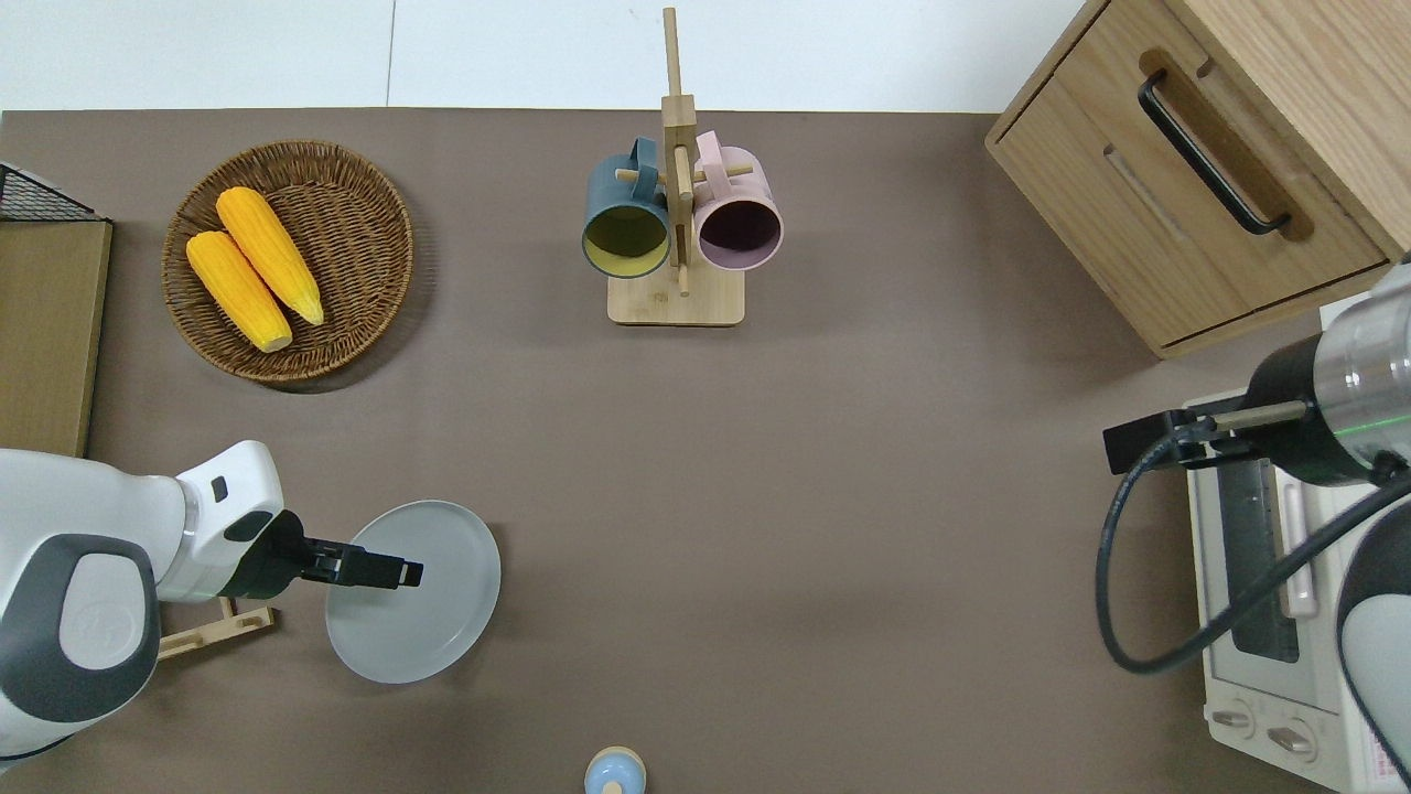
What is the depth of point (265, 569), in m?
0.59
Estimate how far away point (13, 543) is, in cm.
44.1
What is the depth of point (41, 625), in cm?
42.3
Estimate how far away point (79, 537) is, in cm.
46.5
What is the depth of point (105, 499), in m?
0.49
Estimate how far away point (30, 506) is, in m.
0.45
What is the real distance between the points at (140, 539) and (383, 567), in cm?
19.0
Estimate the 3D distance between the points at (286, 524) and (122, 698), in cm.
17.4
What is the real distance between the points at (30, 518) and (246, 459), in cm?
12.8
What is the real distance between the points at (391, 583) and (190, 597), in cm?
14.4
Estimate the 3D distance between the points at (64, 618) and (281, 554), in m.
0.17
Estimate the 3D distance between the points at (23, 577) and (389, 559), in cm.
24.8
